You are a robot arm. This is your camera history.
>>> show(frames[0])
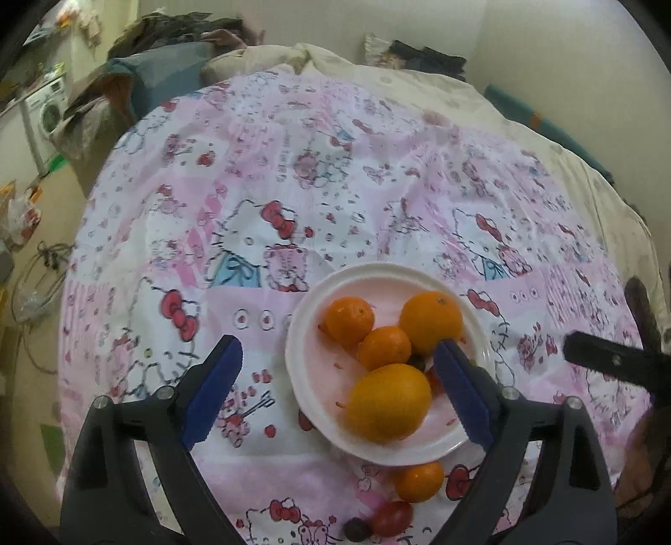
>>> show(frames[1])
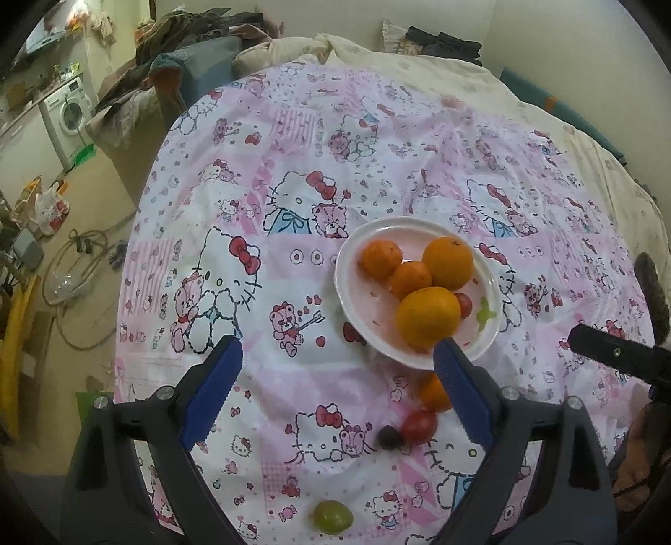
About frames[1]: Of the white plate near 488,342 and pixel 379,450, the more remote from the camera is the white plate near 488,342.
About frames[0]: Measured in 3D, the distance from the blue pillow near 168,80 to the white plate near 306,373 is 49.4 cm.
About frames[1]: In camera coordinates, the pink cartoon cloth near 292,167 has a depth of 37.7 cm.
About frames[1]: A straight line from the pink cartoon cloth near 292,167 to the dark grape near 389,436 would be 37.5 cm long.
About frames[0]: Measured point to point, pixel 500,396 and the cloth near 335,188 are 31.7 cm apart.
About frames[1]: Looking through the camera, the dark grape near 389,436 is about 18.5 cm away.
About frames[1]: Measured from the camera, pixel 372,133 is 44.0 cm away.
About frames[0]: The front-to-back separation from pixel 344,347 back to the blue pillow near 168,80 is 5.9 cm.
